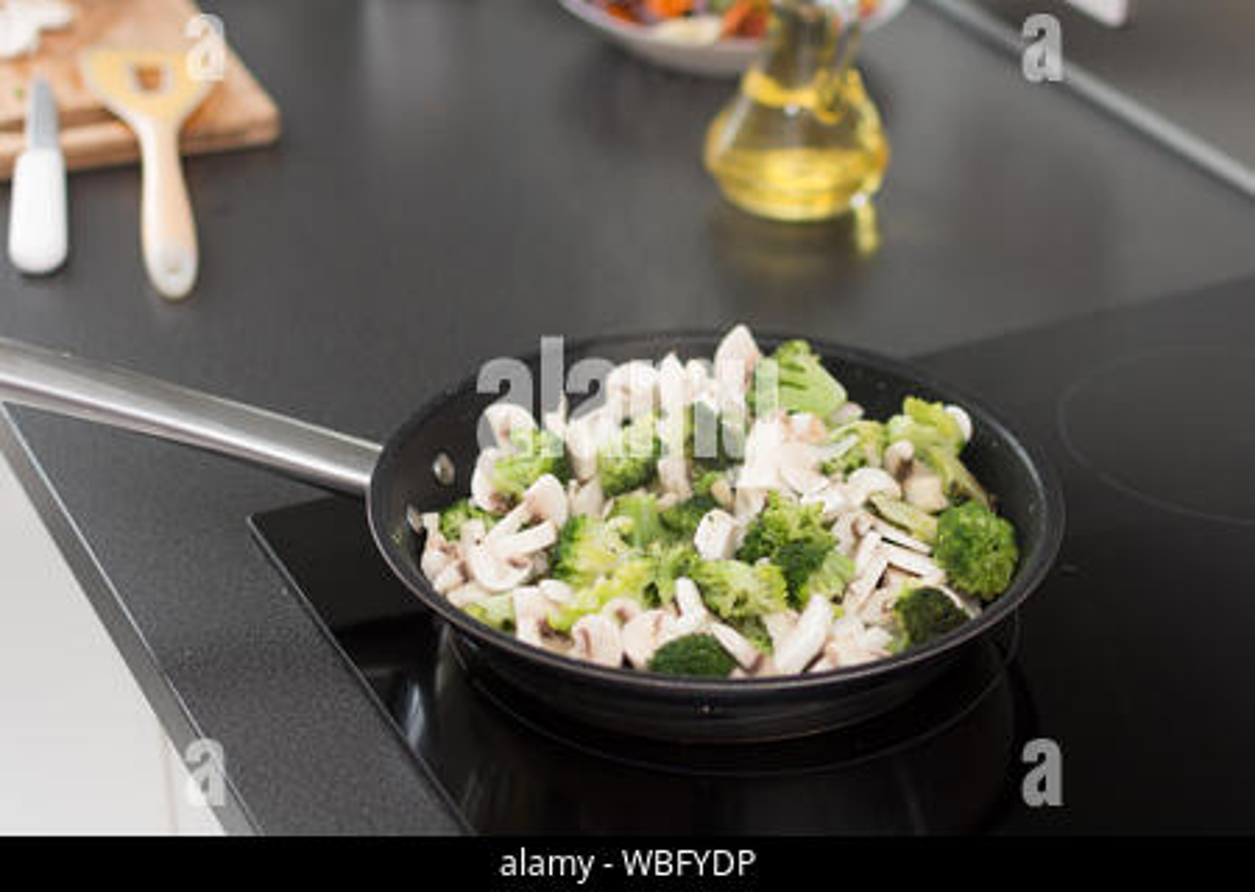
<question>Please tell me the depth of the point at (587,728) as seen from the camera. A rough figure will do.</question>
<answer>1.2 m</answer>
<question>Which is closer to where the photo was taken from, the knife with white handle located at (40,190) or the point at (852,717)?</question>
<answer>The point at (852,717)</answer>
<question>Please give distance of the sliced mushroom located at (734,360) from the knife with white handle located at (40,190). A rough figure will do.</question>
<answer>0.4 m</answer>
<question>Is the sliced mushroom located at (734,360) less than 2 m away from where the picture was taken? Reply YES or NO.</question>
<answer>YES</answer>
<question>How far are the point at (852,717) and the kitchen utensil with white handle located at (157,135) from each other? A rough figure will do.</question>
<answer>0.6 m</answer>
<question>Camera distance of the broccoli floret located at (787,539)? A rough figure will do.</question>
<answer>1.2 m</answer>
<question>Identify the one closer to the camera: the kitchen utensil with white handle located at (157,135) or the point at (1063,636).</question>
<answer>The point at (1063,636)</answer>
